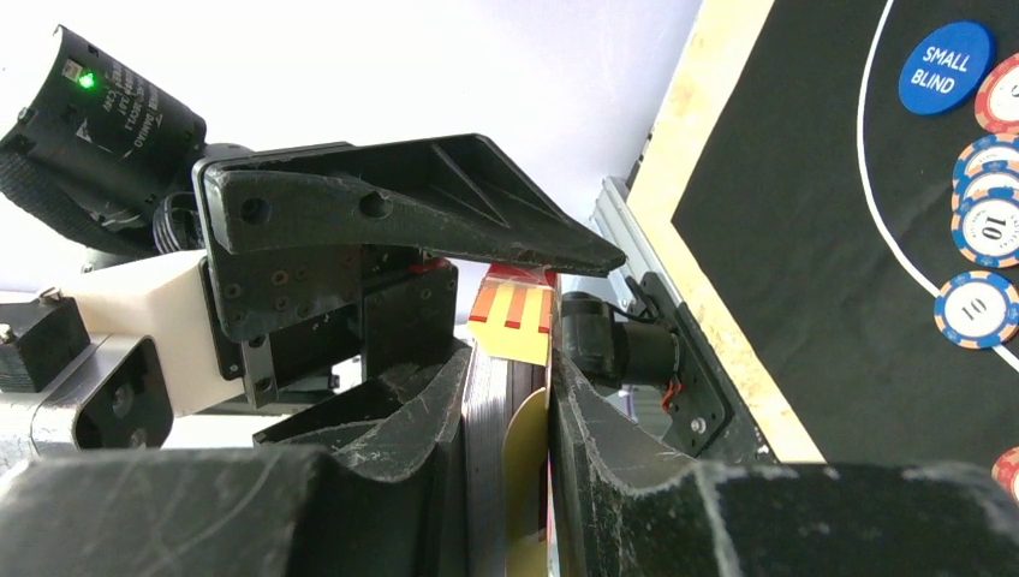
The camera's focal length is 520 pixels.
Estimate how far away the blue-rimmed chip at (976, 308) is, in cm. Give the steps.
Physical size ≈ 4.0 cm
Opposite edges: (976, 271), (976, 349)
Size in pixels = 349 − 271 = 78 px
Depth = focal length × physical size / size in pixels = 520 × 4.0 / 78 = 26.7 cm
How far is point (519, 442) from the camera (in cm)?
11.2
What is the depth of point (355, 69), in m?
0.584
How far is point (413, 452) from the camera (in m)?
0.077
